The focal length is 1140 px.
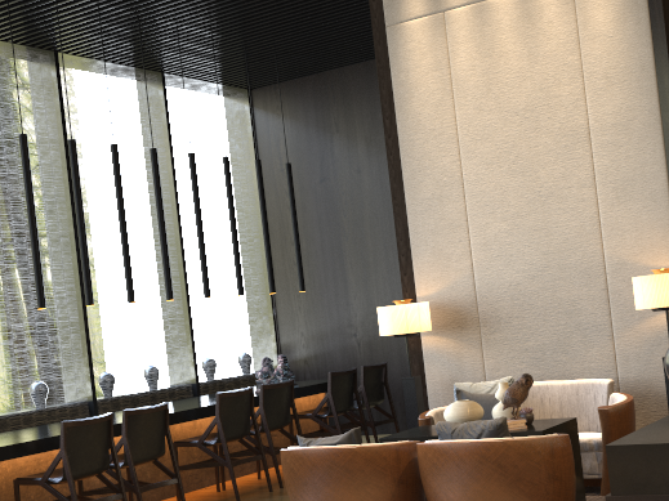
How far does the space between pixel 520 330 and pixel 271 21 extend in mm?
3792

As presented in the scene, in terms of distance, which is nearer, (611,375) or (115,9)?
(611,375)

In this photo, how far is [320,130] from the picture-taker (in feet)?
40.7

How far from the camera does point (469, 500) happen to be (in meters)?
5.54

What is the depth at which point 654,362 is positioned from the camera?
756 cm

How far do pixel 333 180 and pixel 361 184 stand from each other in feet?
1.16

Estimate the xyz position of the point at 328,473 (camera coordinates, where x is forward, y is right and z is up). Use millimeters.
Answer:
(5929, -34, -1169)

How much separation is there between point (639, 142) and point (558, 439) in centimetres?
276

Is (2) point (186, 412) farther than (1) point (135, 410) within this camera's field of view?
Yes

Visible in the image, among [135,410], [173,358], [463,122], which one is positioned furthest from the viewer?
[173,358]

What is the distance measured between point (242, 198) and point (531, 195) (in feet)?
17.9

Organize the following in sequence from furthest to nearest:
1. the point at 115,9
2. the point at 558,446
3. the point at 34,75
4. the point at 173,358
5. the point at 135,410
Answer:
the point at 173,358 > the point at 34,75 > the point at 115,9 > the point at 135,410 > the point at 558,446

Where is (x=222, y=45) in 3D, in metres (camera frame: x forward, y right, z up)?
(10.76, -1.05, 1.91)

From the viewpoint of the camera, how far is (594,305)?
7766 mm

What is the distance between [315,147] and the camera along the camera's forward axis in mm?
12449

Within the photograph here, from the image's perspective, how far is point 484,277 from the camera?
8178mm

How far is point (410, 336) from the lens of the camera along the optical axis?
846 cm

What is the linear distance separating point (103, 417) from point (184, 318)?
4.17 m

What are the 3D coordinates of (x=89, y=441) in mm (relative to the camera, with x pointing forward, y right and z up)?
(7220, -1568, -1221)

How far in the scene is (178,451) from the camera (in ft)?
30.0

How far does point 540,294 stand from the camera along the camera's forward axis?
7960 millimetres

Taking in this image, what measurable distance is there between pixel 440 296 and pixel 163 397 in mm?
3753
